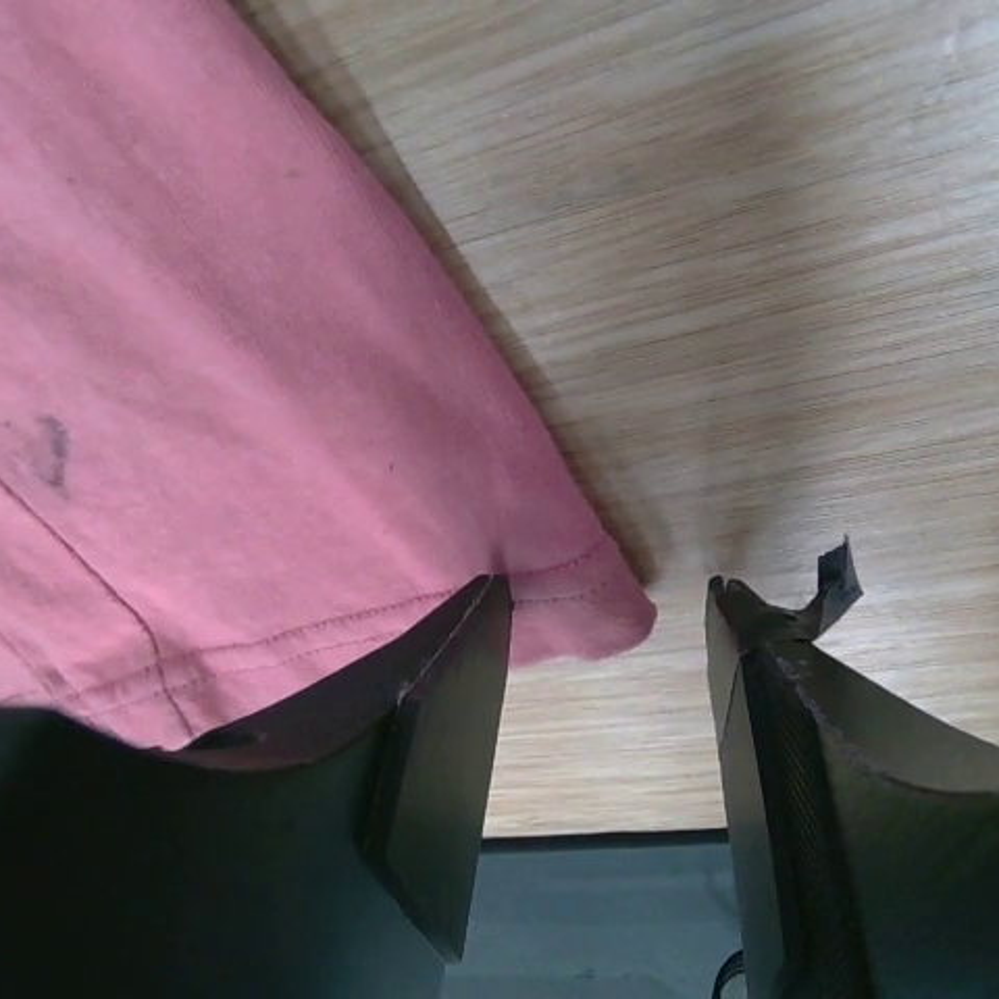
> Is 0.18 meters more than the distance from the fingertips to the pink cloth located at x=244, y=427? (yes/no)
yes
